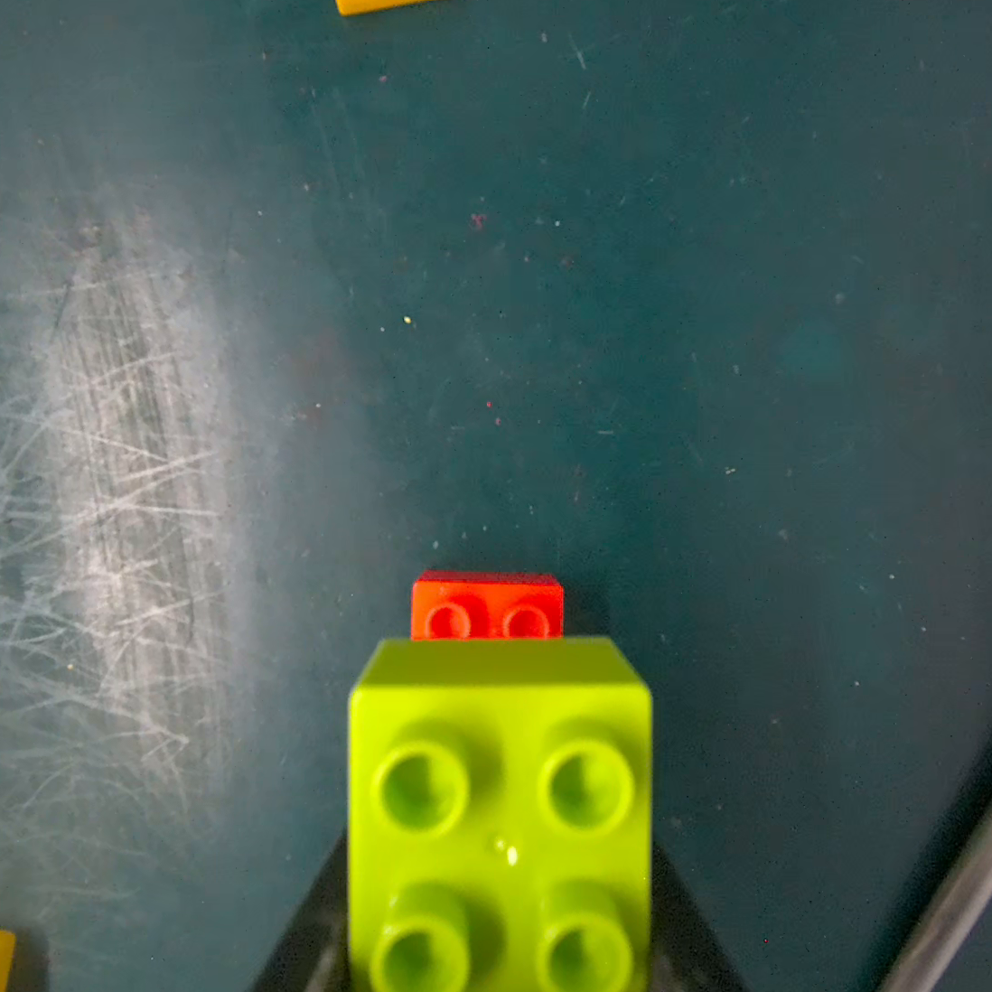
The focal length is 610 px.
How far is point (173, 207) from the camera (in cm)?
14.5
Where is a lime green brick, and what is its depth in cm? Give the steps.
Position in the image: (498, 731)
Endpoints: (350, 828), (650, 828)
Size in the image = 650 − 350 = 300 px
True size ≈ 3.2 cm
Depth = focal length × true size / size in the image = 610 × 3.2 / 300 = 6.5 cm
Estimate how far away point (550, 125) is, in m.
0.147
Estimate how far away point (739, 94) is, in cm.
14.8
